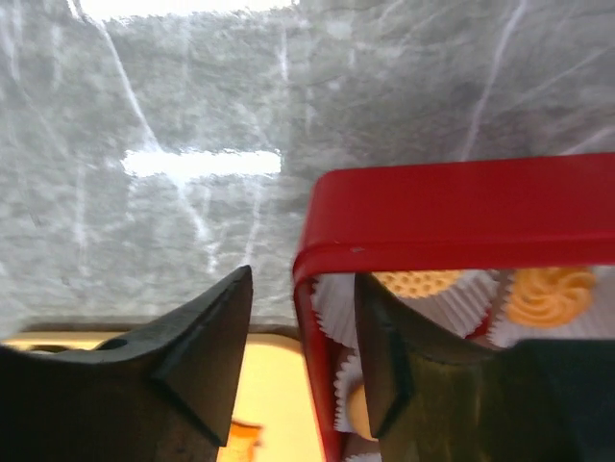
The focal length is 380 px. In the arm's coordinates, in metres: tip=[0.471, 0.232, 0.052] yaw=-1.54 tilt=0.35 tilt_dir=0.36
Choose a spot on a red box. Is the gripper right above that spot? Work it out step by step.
Red box: pixel (539, 211)
Going straight down, the gripper lands at: (301, 275)
Error right in the picture ≈ 0.074 m
Error up in the picture ≈ 0.039 m
Picture right, in the arm's axes = (cos(yaw), sin(yaw)) = (cos(-1.54), sin(-1.54)) = (0.031, -1.000)
Picture up, in the arm's axes = (-sin(yaw), cos(yaw)) = (1.000, 0.031)
Move = error right × picture right + error up × picture up = 0.074 × (0.031, -1.000) + 0.039 × (1.000, 0.031) = (0.041, -0.073) m
New position = tip + move = (0.471, 0.232) + (0.041, -0.073) = (0.512, 0.159) m
Length of the move = √(0.041² + (-0.073)²) = 0.084 m
Lined up (within 0.02 m)? 0.084 ≥ 0.02, so no
